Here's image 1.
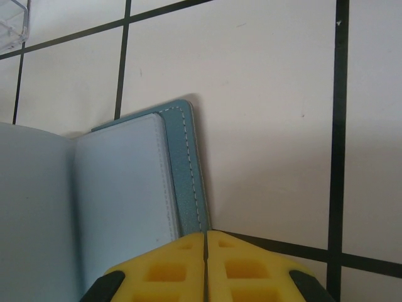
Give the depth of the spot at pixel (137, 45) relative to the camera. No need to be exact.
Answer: 0.12 metres.
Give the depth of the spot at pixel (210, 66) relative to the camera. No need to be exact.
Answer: 0.10 metres.
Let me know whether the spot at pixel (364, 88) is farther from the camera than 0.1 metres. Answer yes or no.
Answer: No.
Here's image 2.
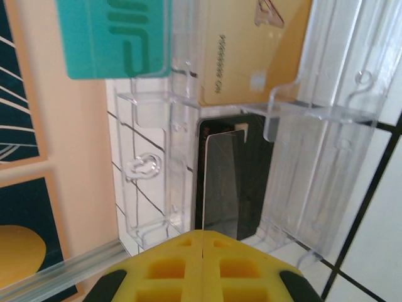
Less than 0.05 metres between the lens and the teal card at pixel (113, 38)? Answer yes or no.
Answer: No.
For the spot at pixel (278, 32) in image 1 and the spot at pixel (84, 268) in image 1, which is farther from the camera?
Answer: The spot at pixel (84, 268) in image 1.
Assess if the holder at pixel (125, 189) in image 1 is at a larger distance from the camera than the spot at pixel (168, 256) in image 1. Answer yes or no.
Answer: Yes.
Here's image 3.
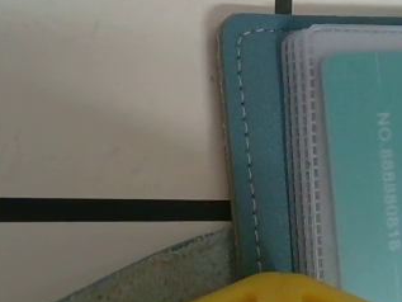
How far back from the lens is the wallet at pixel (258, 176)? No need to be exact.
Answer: 0.09 metres.
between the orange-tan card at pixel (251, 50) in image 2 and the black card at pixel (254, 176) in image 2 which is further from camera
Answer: The black card.
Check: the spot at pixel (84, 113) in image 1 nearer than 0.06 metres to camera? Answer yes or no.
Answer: No.
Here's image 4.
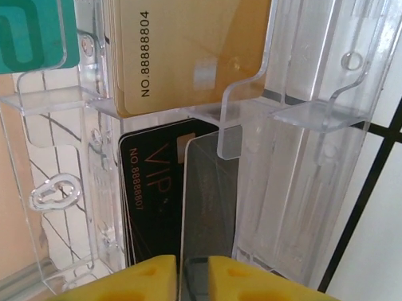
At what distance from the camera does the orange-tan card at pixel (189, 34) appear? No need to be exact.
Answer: 0.10 metres.
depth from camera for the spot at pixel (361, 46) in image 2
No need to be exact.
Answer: 0.13 metres.
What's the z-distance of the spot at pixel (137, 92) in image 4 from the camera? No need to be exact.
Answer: 0.10 metres.
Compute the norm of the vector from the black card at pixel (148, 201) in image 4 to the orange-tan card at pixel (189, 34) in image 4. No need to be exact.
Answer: 0.06 metres.
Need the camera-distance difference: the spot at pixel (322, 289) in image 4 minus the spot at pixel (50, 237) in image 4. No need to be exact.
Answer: -0.32 metres.
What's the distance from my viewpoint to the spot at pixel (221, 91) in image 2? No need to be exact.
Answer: 0.12 metres.
